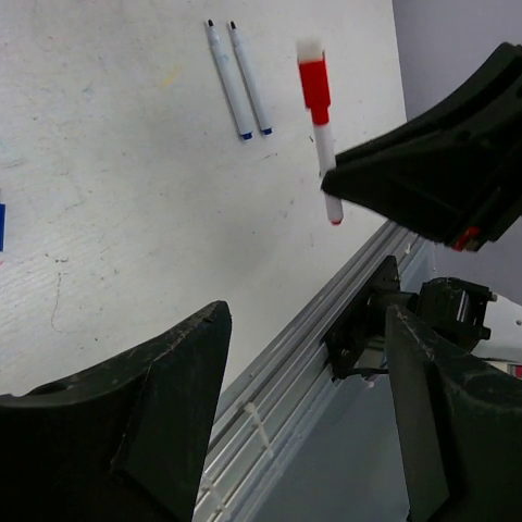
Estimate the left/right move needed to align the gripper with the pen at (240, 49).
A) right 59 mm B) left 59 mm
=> B)
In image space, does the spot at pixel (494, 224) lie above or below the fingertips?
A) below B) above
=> B)
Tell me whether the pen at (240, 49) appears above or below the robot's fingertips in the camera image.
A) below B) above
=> B)
